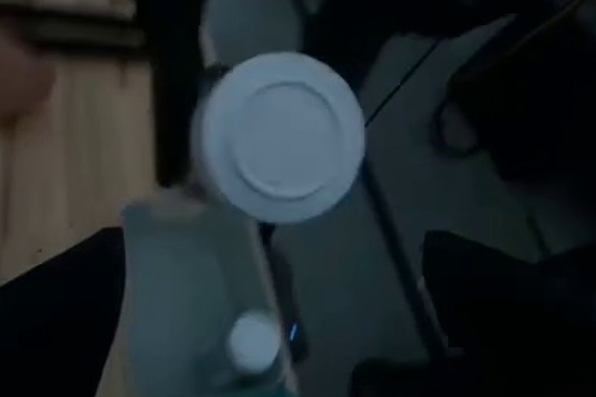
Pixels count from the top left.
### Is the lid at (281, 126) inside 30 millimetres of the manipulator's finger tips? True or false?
false

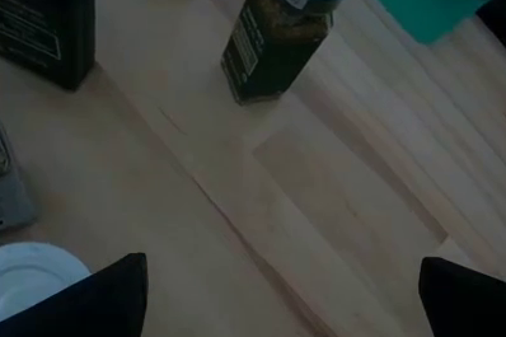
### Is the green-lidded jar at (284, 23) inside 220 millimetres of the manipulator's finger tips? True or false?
true

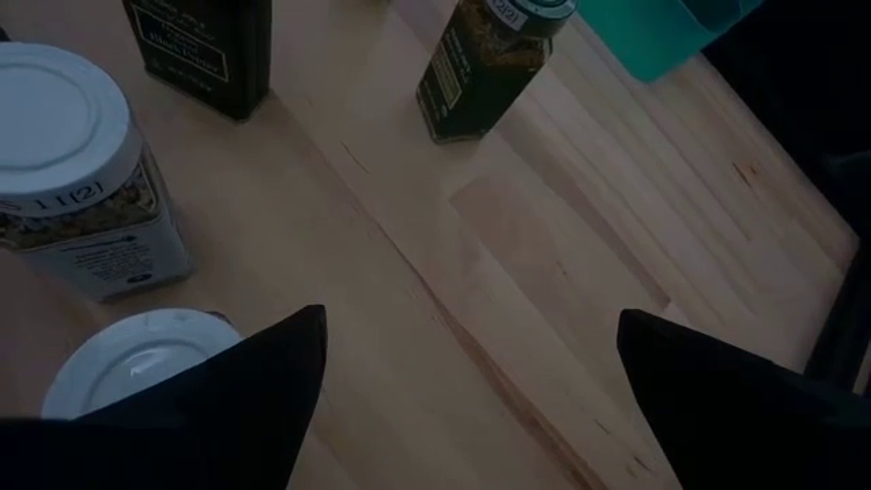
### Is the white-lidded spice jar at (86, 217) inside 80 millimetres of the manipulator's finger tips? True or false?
false

